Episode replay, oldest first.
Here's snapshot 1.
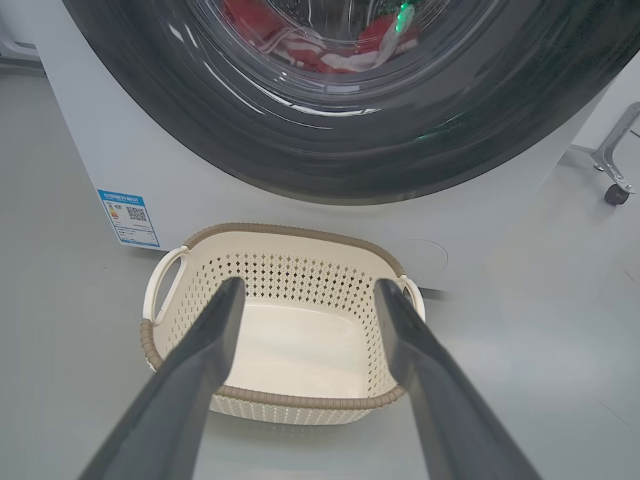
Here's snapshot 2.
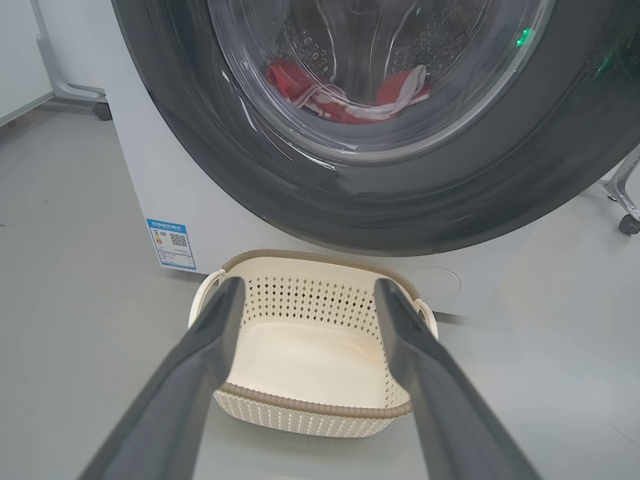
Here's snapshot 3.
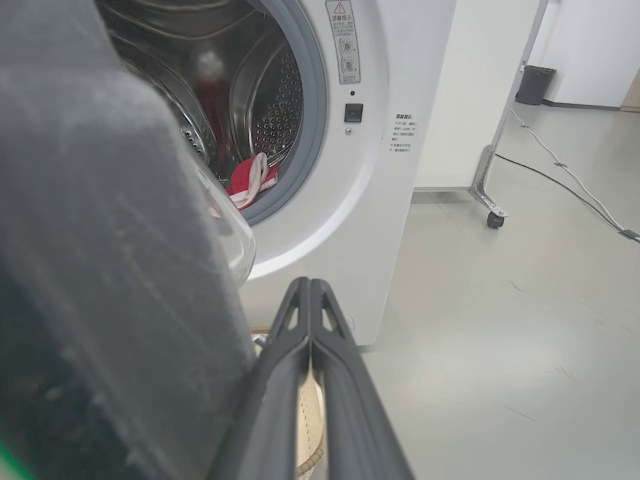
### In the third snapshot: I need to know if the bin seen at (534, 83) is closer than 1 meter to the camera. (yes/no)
No

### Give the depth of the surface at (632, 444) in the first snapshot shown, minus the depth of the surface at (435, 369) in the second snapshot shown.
0.368 meters

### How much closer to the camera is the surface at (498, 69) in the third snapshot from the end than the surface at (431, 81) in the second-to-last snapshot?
0.092 meters

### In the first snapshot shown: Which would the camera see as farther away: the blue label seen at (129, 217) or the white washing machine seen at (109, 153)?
The blue label

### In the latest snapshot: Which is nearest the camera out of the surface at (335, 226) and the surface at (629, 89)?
The surface at (335, 226)

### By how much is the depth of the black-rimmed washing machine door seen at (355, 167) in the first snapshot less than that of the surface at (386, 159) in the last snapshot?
0.068 meters

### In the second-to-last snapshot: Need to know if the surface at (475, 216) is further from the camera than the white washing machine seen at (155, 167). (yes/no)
No

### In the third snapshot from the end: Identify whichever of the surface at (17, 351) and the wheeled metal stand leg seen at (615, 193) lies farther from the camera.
The wheeled metal stand leg seen at (615, 193)

